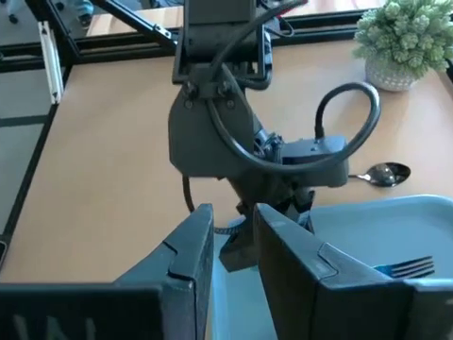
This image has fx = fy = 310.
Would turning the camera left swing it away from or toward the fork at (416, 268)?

away from

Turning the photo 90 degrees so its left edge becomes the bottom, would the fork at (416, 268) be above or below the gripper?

above

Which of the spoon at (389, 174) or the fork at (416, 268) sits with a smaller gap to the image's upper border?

the spoon

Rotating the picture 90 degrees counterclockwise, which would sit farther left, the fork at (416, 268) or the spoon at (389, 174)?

the spoon

